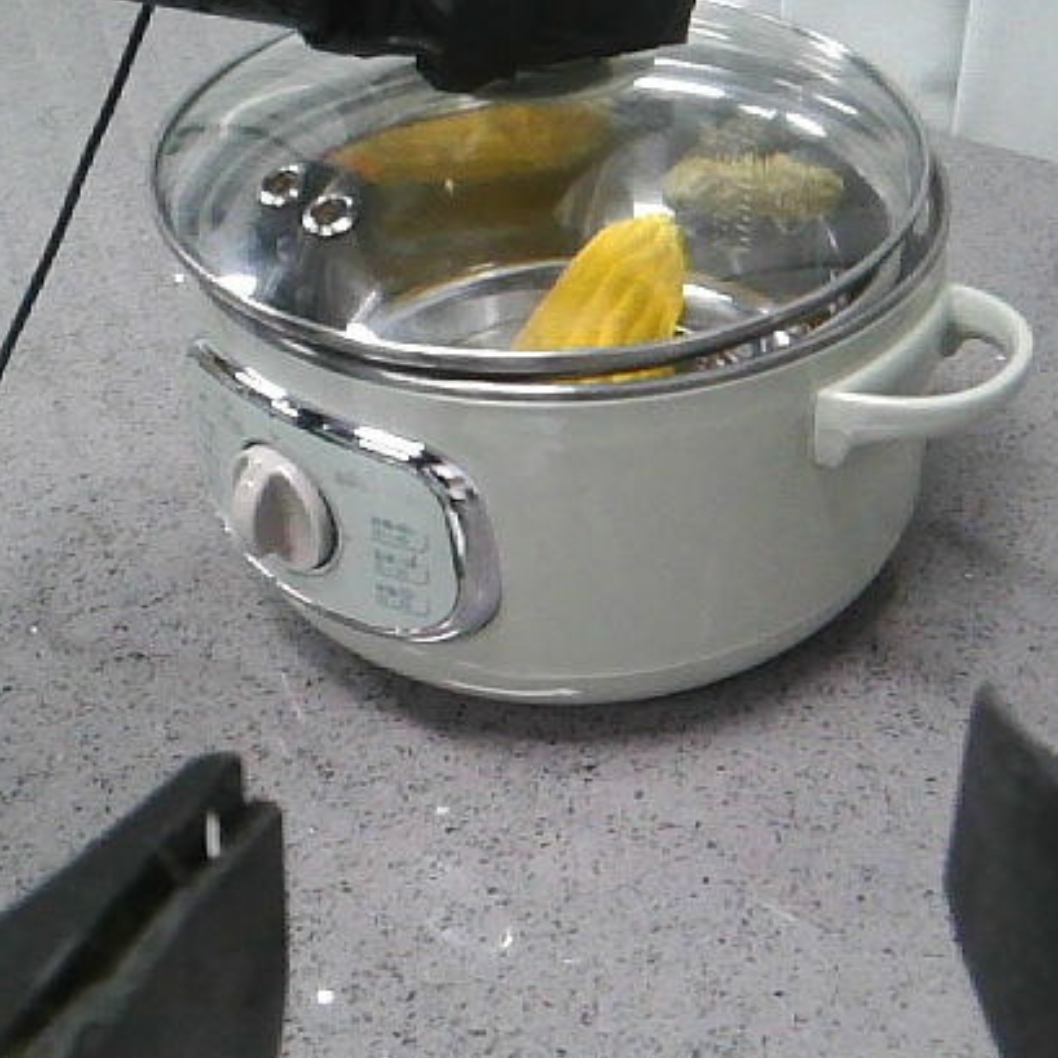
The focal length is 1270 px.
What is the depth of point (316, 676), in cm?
42.8
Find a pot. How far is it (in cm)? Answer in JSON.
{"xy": [578, 523], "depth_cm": 33.9}
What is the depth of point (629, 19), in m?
0.36
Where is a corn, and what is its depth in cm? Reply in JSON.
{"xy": [503, 140], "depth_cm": 47.1}
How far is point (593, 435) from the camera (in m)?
0.32
